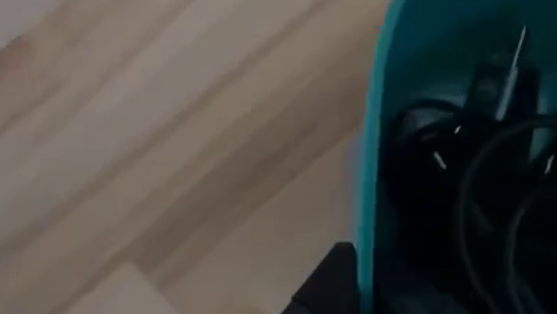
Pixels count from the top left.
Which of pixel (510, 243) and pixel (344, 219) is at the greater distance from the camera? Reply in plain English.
It would be pixel (344, 219).
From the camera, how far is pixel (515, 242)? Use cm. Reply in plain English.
Pixel (515, 242) sits about 15.7 centimetres away.
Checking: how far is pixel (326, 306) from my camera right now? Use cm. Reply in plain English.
7.1 centimetres, roughly.
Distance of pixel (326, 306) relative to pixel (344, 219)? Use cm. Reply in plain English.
Around 12.9 centimetres.
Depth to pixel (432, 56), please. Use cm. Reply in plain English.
Approximately 16.0 centimetres.
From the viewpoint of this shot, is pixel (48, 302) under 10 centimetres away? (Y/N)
N
